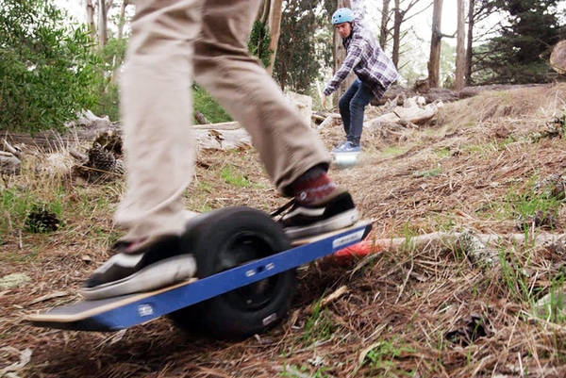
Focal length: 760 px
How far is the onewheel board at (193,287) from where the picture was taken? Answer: 160.6 centimeters
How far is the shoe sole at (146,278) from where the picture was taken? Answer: 157.8 centimeters
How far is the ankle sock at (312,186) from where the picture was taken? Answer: 190.6 centimeters
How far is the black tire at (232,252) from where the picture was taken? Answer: 171.9 centimeters
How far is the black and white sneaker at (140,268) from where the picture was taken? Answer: 158.8 centimeters
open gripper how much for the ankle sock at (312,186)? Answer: 9.9 centimeters
